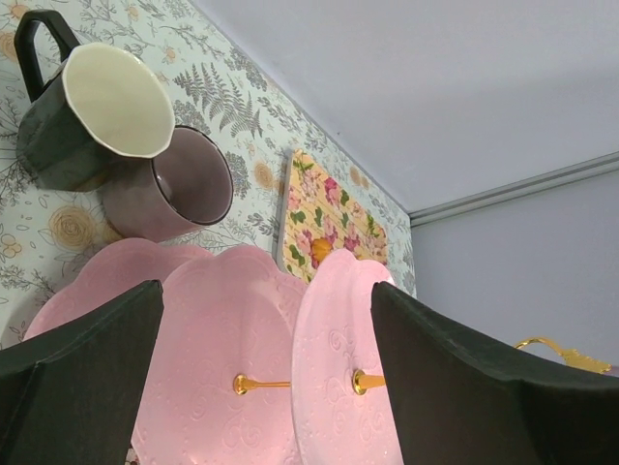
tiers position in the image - column 220, row 329
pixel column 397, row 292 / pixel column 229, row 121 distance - 463 mm.
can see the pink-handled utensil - N.
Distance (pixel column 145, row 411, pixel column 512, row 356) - 214 mm.
